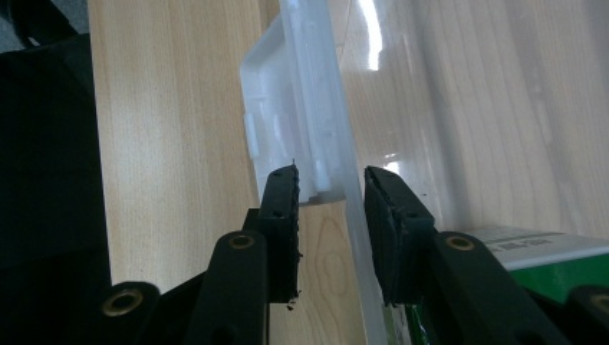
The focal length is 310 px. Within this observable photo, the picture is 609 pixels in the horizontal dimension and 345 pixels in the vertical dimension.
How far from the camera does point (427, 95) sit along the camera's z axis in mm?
185

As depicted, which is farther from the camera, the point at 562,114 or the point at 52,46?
the point at 52,46

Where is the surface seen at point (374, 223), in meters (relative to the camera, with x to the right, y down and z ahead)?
(0.020, 0.014, 0.088)

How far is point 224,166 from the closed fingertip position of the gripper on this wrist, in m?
0.092

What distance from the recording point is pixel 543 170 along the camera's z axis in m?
0.177

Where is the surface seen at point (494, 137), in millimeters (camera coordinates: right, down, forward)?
(111, -20, 181)

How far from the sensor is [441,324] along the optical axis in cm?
6.2

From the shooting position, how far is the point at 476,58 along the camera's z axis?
0.610 ft

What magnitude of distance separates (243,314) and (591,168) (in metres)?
0.216

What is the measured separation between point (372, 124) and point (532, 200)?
0.100 metres

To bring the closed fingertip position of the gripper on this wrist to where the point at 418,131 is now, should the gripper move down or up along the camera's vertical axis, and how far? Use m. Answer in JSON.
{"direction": "up", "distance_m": 0.030}

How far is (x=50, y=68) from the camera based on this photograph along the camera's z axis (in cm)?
26.8

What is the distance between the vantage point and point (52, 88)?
0.813 ft

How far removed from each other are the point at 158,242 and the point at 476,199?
0.606ft

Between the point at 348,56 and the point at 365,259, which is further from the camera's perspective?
the point at 348,56

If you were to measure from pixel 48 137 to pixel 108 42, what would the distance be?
3.44 inches

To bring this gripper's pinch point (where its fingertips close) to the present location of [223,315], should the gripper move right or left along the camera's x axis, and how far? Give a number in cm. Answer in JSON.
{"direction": "left", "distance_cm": 2.2}

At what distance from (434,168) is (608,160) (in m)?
0.098

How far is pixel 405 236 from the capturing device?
72 millimetres

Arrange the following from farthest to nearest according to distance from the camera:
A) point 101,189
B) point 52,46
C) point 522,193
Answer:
point 52,46 > point 101,189 > point 522,193

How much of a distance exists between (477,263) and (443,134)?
134mm

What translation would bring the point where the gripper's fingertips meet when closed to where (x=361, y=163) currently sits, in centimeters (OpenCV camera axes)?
(2.5, -1.2, 7.0)

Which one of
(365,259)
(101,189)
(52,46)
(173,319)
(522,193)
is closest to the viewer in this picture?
(173,319)

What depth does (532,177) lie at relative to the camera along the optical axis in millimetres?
177

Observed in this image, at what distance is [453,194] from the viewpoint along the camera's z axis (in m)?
0.178

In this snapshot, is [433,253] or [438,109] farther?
[438,109]

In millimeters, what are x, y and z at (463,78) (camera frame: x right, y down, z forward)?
(95, -56, 185)
